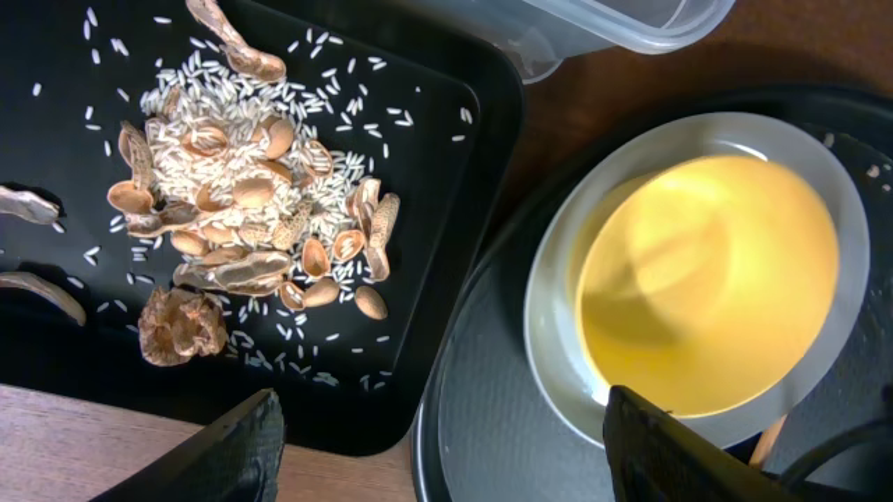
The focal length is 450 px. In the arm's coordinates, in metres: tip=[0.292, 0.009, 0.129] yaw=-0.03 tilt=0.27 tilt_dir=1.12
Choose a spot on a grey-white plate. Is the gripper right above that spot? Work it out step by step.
Grey-white plate: at (748, 134)
Spot straight below the gripper: (415, 261)
Offset right in the image ~ 0.160 m
Offset up in the image ~ 0.065 m
Image right, in the arm's axes = (cos(yaw), sin(yaw)) = (cos(-0.03), sin(-0.03)) = (1.000, -0.030)
Image up, in the arm's axes = (-sin(yaw), cos(yaw)) = (0.030, 1.000)
Move = offset right * image right + offset up * image up = 0.160 * (1.000, -0.030) + 0.065 * (0.030, 1.000) = (0.162, 0.060) m
Target = tip + move = (0.292, 0.009) + (0.162, 0.060) = (0.454, 0.069) m
Length of the move = sqrt(0.162**2 + 0.060**2) = 0.173 m
Lined up (within 0.02 m)? 0.173 >= 0.02, so no
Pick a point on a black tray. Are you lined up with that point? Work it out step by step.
Black tray: at (78, 363)
Spot straight below the gripper: (415, 261)
Offset right in the image ~ -0.150 m
Offset up in the image ~ -0.040 m
Image right, in the arm's axes = (cos(yaw), sin(yaw)) = (cos(-0.03), sin(-0.03)) = (1.000, -0.030)
Image up, in the arm's axes = (-sin(yaw), cos(yaw)) = (0.030, 1.000)
Move = offset right * image right + offset up * image up = -0.150 * (1.000, -0.030) + (-0.040) * (0.030, 1.000) = (-0.151, -0.036) m
Target = tip + move = (0.292, 0.009) + (-0.151, -0.036) = (0.141, -0.027) m
Length of the move = sqrt((-0.151)**2 + (-0.036)**2) = 0.155 m
Lined up (within 0.02 m)? 0.155 >= 0.02, so no
